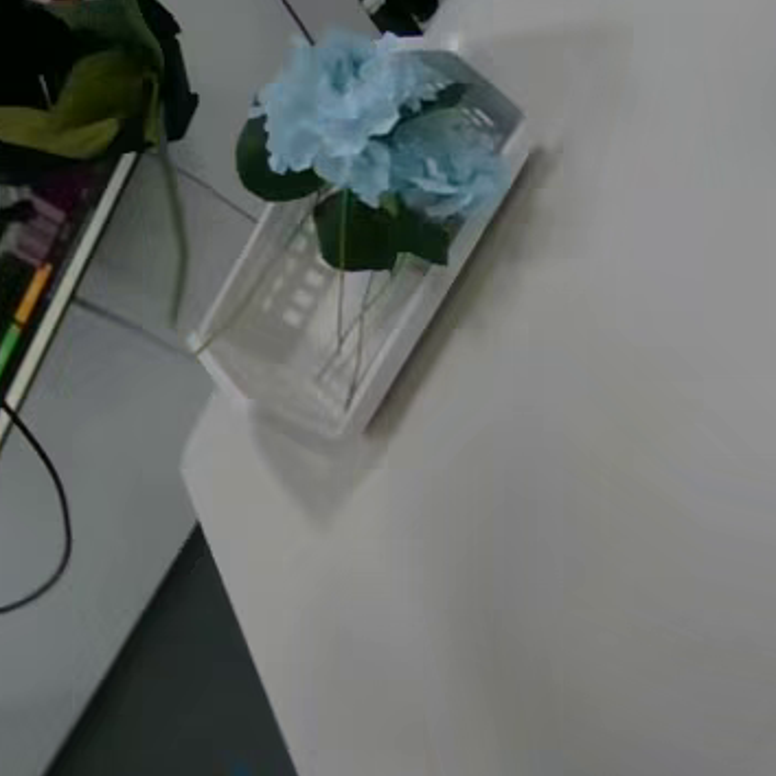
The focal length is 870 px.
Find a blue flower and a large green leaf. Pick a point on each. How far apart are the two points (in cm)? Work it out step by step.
Blue flower: pixel (441, 165), depth ≈ 69.1 cm
Large green leaf: pixel (250, 154), depth ≈ 75.1 cm
Difference in the image plane ≈ 16.5 cm
Depth difference = 75.1 - 69.1 = 6.0 cm
Distance = √(difference in the image plane² + depth difference²) = √(16.5² + 6.0²) = 17.6 cm
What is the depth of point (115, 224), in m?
2.23
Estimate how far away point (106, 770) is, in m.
2.73
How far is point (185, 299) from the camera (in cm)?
241.1
